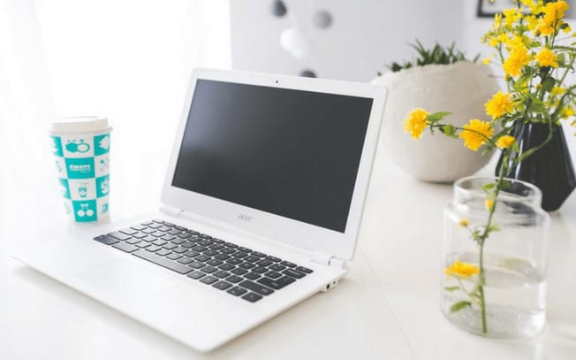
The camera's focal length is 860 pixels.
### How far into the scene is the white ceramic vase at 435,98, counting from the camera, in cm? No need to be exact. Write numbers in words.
One hundred twenty-five centimetres

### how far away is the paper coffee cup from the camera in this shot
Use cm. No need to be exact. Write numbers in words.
One hundred fifteen centimetres

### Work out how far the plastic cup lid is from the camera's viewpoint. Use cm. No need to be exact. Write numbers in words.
One hundred thirteen centimetres

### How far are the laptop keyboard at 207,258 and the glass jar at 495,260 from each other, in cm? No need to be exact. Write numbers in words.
Thirty-three centimetres

